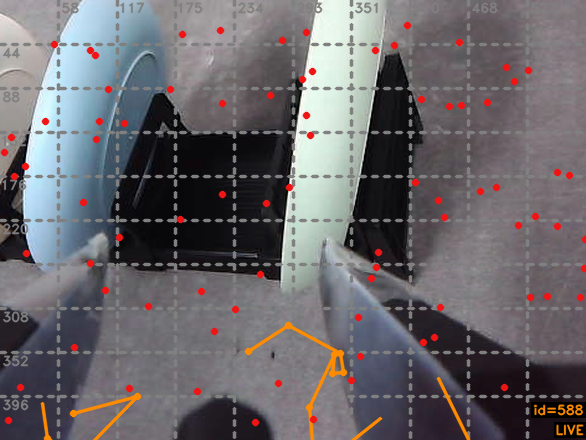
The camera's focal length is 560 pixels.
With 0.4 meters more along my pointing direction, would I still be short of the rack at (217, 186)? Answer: Nope
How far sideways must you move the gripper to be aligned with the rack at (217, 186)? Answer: Best guess: 0.003 meters right.
